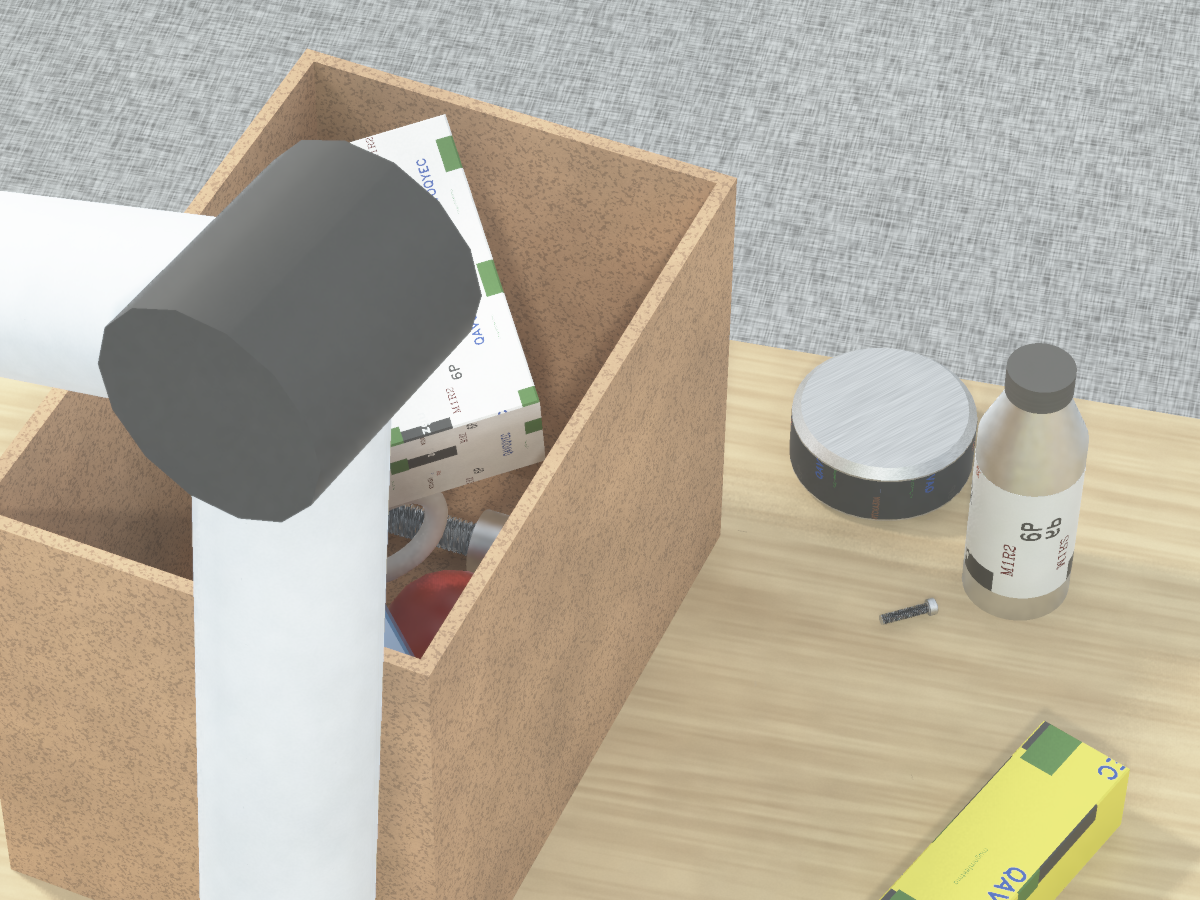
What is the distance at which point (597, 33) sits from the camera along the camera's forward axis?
350.5cm

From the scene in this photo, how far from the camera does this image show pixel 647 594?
1.782 metres

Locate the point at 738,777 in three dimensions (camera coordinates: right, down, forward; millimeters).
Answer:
(60, 141, 1774)

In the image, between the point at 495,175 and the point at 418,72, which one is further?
the point at 418,72

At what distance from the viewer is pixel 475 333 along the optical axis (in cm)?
162.1

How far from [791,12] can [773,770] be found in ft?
5.990

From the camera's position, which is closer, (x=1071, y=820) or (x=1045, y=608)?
(x=1071, y=820)

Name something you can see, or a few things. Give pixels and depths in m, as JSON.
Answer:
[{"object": "can", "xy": [882, 434], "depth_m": 1.869}]

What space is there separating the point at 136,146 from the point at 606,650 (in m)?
1.730

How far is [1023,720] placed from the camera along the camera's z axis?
1798 millimetres

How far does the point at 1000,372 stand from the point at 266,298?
220.6 centimetres

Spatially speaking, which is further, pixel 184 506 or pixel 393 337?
pixel 184 506

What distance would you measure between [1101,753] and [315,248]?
2.447 feet

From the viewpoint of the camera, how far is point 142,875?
169.6 centimetres

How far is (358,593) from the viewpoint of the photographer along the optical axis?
1151 millimetres

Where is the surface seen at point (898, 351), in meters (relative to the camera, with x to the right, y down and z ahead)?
(0.138, -0.046, 1.906)

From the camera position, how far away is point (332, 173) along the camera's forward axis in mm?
1089

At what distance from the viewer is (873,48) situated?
3495mm
